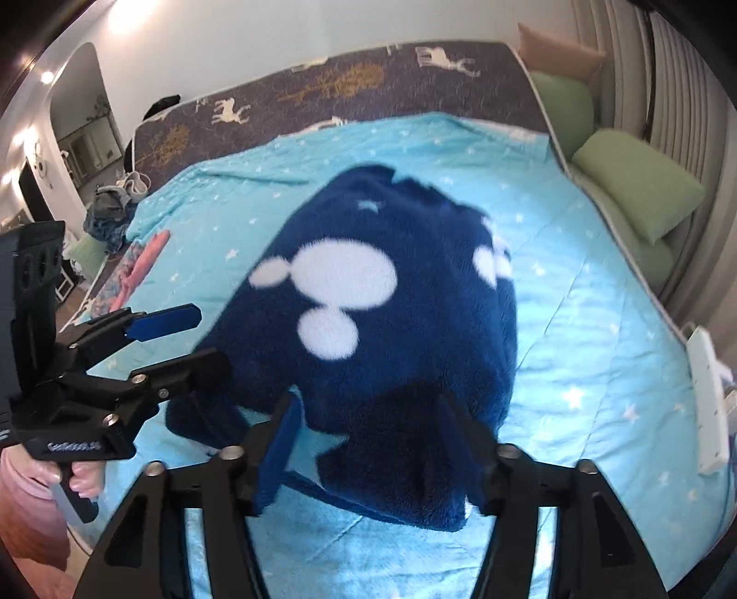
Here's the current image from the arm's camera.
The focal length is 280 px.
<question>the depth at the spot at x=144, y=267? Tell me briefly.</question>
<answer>The depth of the spot at x=144, y=267 is 21.3 inches.</answer>
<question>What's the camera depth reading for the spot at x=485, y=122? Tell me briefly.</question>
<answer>The depth at the spot at x=485, y=122 is 27.1 inches.</answer>
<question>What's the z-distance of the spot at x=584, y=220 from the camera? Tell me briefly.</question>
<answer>The spot at x=584, y=220 is at a depth of 17.5 inches.</answer>
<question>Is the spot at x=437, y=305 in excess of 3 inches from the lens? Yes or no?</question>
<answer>yes</answer>
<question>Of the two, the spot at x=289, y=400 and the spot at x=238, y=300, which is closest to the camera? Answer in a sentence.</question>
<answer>When the spot at x=289, y=400 and the spot at x=238, y=300 are compared by distance to the camera, the closer is the spot at x=289, y=400.</answer>
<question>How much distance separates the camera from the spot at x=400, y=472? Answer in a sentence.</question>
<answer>The estimated depth of the spot at x=400, y=472 from the camera is 4.0 inches.</answer>
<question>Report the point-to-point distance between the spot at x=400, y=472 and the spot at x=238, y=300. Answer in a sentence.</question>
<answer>The spot at x=400, y=472 and the spot at x=238, y=300 are 5.1 inches apart.</answer>
